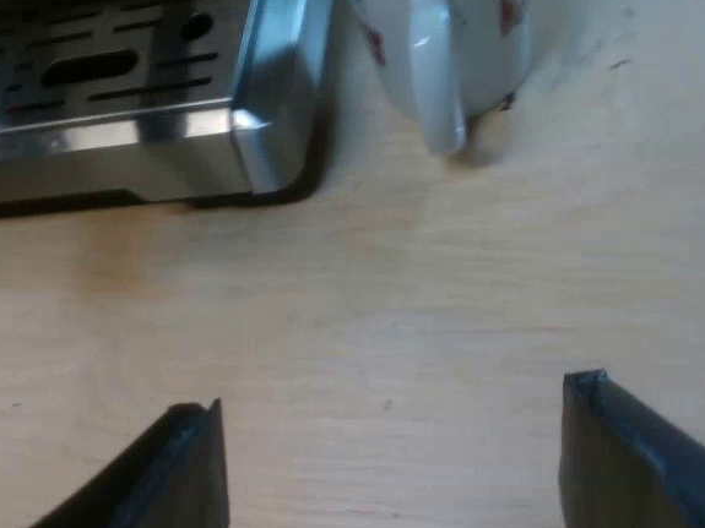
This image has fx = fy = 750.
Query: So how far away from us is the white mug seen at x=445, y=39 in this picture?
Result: 0.300 m, roughly.
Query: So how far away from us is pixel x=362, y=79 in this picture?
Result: 0.413 m, roughly.
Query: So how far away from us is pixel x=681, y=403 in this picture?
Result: 0.277 m, roughly.
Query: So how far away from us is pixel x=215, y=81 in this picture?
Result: 0.355 m, roughly.
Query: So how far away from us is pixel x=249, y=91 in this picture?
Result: 0.349 m, roughly.
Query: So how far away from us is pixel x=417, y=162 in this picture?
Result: 0.372 m, roughly.
